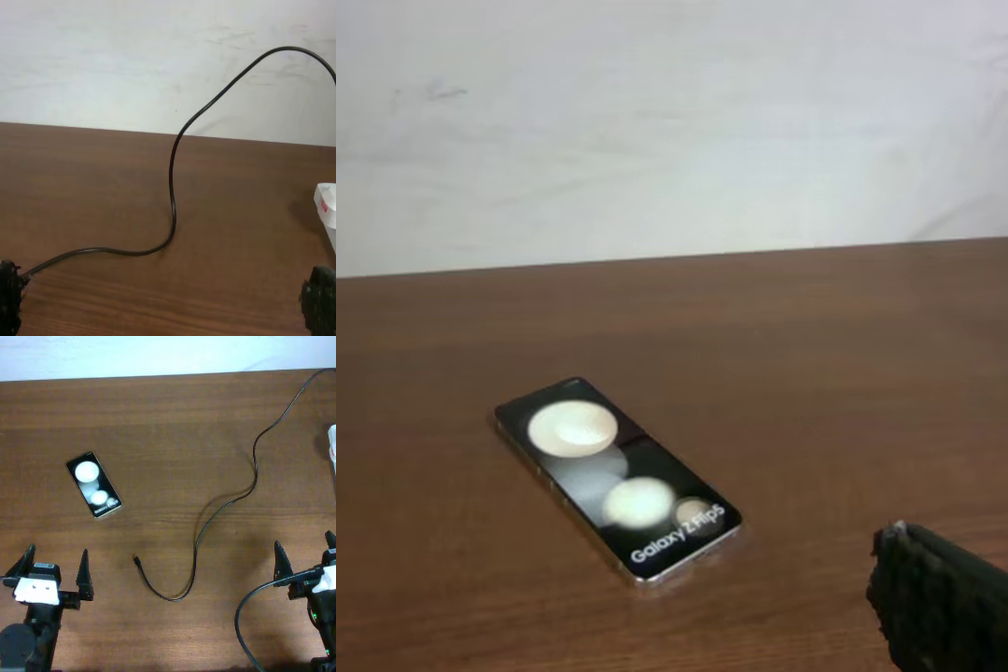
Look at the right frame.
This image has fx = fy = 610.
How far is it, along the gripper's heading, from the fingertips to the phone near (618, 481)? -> 20.2 centimeters.
